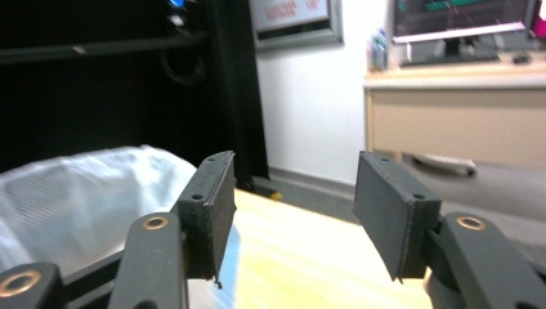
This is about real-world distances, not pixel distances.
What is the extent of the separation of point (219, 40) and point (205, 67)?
20.0 centimetres

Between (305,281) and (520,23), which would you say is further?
(520,23)

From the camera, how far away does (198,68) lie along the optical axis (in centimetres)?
164.5

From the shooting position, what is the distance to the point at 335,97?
1.600 metres

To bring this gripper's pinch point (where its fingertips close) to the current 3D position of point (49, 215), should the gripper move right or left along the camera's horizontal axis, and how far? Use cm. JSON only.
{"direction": "left", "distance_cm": 23.2}

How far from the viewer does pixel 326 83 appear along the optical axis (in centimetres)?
160.0

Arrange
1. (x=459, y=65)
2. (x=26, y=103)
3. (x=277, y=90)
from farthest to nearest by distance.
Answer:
1. (x=277, y=90)
2. (x=459, y=65)
3. (x=26, y=103)

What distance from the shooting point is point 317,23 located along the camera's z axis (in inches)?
58.33

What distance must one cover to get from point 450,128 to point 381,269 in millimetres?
1127

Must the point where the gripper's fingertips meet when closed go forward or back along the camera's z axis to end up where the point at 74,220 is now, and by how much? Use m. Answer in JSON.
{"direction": "forward", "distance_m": 0.175}

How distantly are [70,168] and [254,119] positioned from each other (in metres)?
1.455

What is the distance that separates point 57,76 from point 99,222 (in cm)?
115.4

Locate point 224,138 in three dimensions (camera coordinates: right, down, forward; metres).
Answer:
(-0.315, -0.105, 1.860)

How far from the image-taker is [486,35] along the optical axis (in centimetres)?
139.1

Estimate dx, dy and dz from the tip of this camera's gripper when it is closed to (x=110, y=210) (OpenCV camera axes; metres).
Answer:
(-0.178, 0.052, 0.178)

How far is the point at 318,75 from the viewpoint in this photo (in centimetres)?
161.1

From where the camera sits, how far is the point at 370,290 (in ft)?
1.361

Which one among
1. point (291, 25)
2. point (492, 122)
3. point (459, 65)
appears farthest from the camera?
point (291, 25)

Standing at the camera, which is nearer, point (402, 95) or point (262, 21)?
point (402, 95)

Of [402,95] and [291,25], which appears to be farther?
[291,25]

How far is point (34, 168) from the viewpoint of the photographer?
26.8 cm

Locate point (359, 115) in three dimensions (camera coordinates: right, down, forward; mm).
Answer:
(487, -217, 1556)

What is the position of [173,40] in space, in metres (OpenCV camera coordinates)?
(-0.515, -0.591, 1.448)

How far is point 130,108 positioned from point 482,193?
197.9 centimetres

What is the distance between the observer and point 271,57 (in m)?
1.765

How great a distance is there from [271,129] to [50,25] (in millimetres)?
1303

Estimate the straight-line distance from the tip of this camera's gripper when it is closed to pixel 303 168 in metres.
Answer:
1.878
